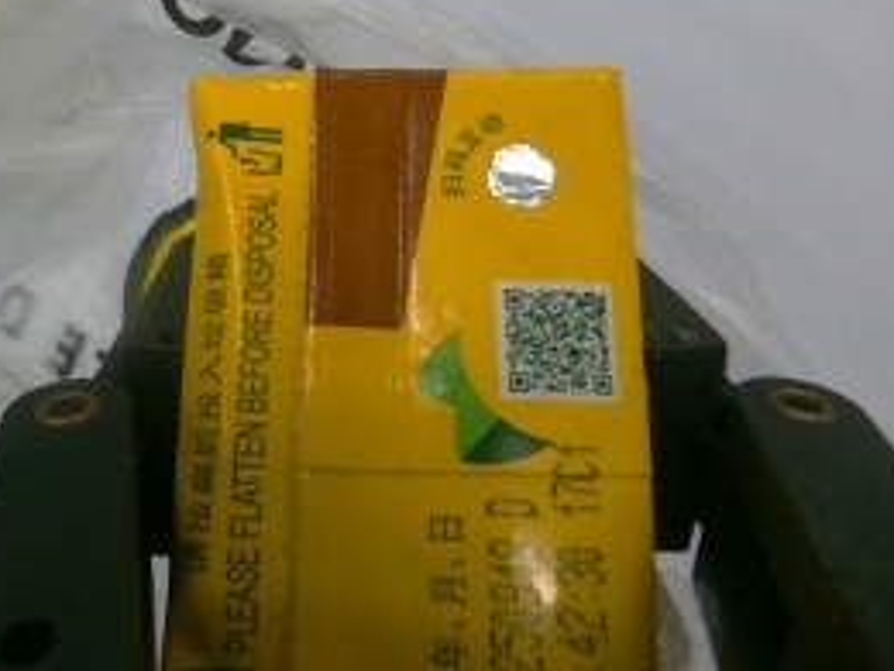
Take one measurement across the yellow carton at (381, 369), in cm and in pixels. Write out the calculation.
Physical span ~ 4.4 cm
Edges: (187, 369), (641, 369)
Apparent span = 641 - 187 = 454 px
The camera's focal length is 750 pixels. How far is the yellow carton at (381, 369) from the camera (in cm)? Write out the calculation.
Depth = focal length * physical span / apparent span = 750 * 4.4 / 454 = 7.3 cm
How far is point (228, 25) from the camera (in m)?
0.24
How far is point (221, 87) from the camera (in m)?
0.08
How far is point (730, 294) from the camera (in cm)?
20.9
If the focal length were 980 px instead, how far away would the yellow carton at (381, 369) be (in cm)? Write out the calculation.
Depth = focal length * physical span / apparent span = 980 * 4.4 / 454 = 9.5 cm
